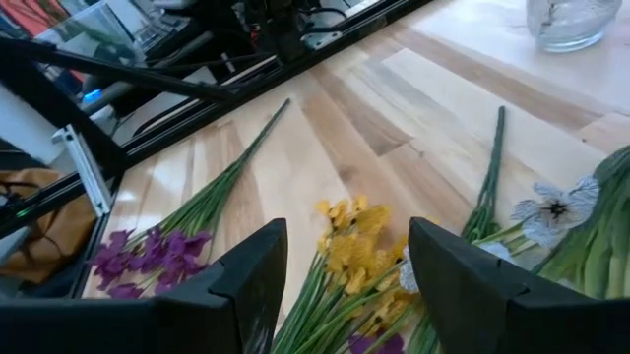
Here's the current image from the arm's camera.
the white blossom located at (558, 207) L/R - Right.
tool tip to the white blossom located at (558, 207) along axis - 3.0 cm.
